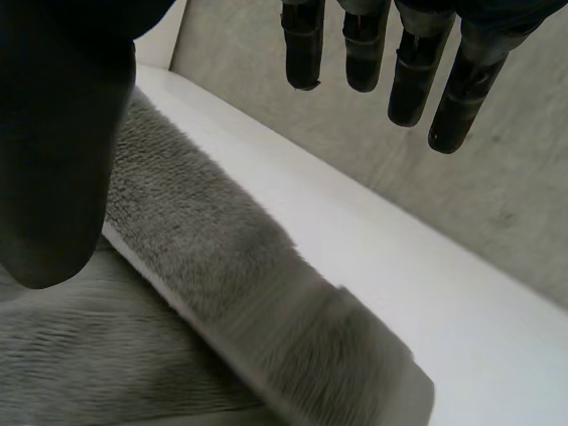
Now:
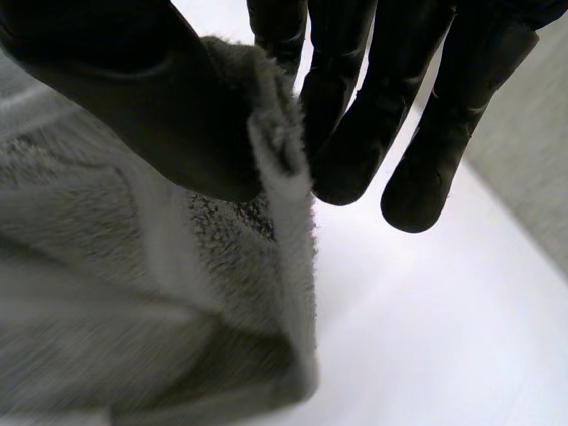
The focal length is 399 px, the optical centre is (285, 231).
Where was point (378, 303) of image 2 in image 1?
out of view
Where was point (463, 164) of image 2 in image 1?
[534, 292]
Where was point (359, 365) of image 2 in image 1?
out of view
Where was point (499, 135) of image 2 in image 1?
[558, 257]
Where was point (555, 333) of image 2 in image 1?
out of view
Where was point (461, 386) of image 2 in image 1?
out of view
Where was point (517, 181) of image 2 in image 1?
out of view
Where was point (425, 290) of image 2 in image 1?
out of view
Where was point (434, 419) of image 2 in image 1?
out of view
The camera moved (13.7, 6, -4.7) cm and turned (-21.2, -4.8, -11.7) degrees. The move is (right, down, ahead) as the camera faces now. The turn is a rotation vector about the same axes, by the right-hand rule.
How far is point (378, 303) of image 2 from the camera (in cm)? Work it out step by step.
Same point in image 1: out of view, so can't triangulate
Depth ≈ 37.3 cm
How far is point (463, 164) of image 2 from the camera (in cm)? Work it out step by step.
Same point in image 1: (534, 292)
Lens distortion: small
With the camera's turn undone = (534, 292) rotated by (21.2, 4.8, 11.7) degrees = (576, 199)
Parallax in x = 576 - 463 = 113 px
Pixels from centre = 576 - 285 = 291 px
Depth = (focal length · move right - pixels from centre · move ahead) / parallax = (399 · 13.7 - 291 · (-4.7)) / 113 = (5466.3 - (-1367.7)) / 113 = 6834 / 113 = 60.5 cm
